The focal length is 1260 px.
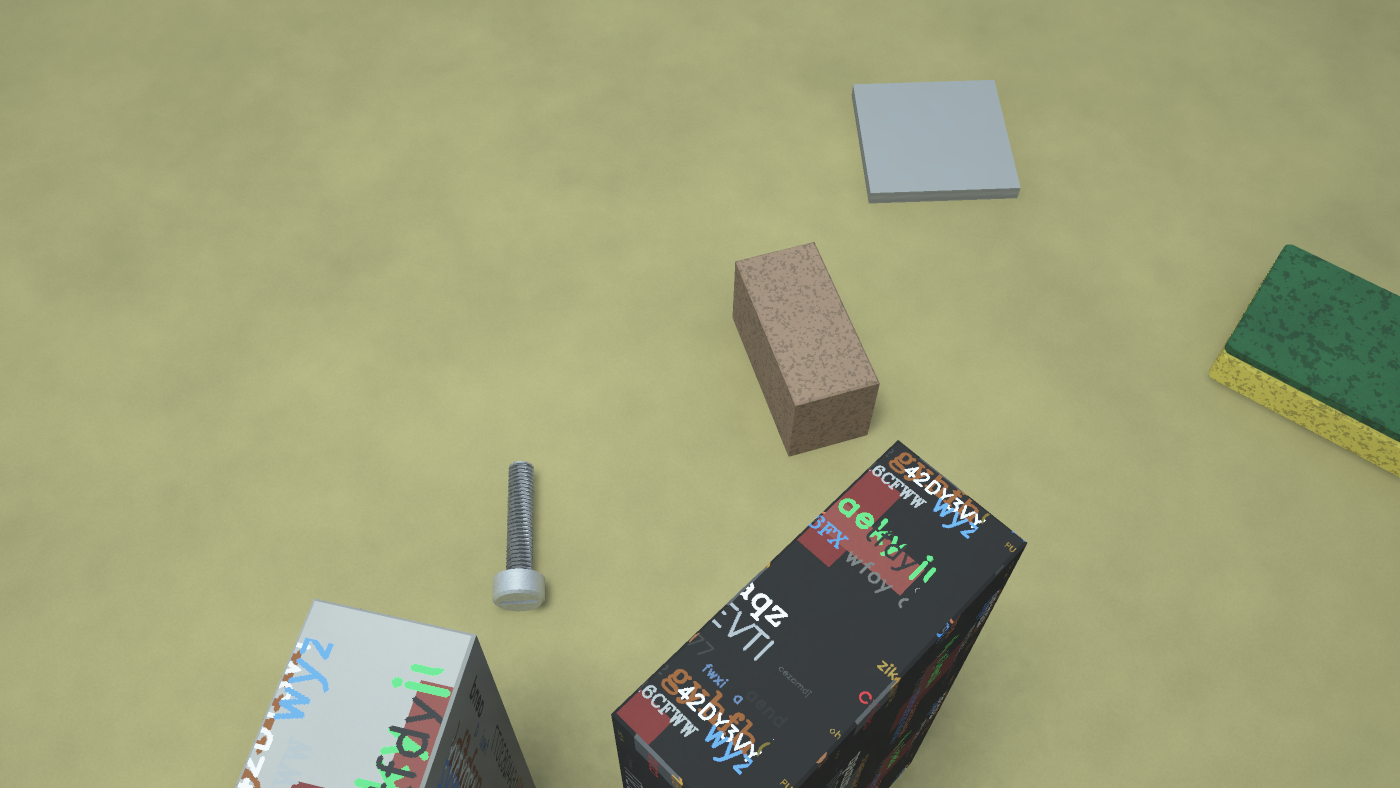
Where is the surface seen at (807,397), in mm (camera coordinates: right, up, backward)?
(40, -1, -470)

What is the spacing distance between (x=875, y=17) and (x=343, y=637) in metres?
0.463

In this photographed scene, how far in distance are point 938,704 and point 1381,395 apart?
24.3cm

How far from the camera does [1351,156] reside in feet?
1.936

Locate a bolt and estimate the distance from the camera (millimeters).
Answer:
[519,570], 456 millimeters

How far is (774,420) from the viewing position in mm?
510

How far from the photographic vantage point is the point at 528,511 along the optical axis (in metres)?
0.475

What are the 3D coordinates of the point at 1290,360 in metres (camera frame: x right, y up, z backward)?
(0.233, 0.013, -0.498)

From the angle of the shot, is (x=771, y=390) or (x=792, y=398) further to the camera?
(x=771, y=390)

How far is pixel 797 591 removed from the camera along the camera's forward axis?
0.917 feet

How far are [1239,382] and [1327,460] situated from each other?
0.148 ft

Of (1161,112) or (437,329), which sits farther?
(1161,112)

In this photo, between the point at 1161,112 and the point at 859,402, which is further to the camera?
the point at 1161,112

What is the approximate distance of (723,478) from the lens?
0.498 metres

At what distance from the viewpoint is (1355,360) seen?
0.499 metres

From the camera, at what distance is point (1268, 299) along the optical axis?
0.514m

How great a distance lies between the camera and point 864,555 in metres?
0.284

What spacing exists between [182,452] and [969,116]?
1.235 ft
